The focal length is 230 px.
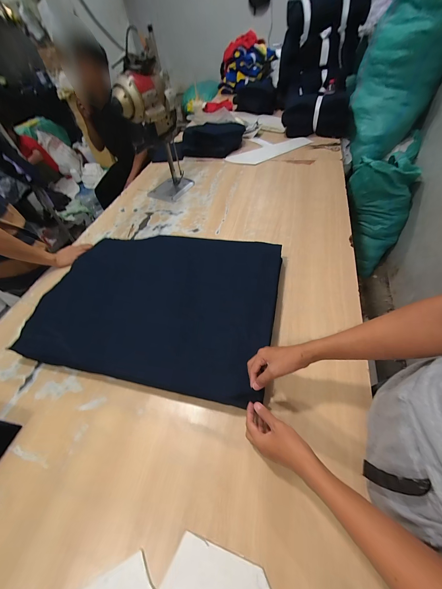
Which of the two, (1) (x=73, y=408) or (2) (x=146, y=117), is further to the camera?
(2) (x=146, y=117)

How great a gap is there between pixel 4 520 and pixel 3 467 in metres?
0.110

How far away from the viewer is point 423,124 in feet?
4.758

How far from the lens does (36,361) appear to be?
70.7 centimetres

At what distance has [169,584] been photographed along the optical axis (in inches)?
16.02

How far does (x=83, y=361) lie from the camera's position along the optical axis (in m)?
0.681

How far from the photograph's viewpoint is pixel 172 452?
54.5cm

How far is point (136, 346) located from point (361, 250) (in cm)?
165.5

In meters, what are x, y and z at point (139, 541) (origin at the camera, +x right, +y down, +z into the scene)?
(-0.156, 0.475, 0.448)

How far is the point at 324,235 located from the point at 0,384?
121.0 cm

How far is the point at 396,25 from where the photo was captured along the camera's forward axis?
1.205m

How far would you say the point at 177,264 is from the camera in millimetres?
839

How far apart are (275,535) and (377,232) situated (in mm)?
1716

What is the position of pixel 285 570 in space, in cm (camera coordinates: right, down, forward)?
(11.4, 48.5, 40.9)

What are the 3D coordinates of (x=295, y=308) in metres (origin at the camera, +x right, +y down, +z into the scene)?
(0.245, 0.045, 0.764)

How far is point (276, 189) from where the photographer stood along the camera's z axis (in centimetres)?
118.2

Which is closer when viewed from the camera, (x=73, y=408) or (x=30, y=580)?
(x=30, y=580)

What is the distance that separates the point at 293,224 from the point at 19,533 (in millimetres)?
1201

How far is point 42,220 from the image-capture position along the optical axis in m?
2.100

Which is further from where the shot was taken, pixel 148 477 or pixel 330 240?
pixel 330 240

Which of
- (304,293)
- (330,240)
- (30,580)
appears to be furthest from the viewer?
(330,240)

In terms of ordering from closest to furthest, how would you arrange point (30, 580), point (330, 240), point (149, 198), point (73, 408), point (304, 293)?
1. point (30, 580)
2. point (73, 408)
3. point (304, 293)
4. point (330, 240)
5. point (149, 198)

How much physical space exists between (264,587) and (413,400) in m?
0.412
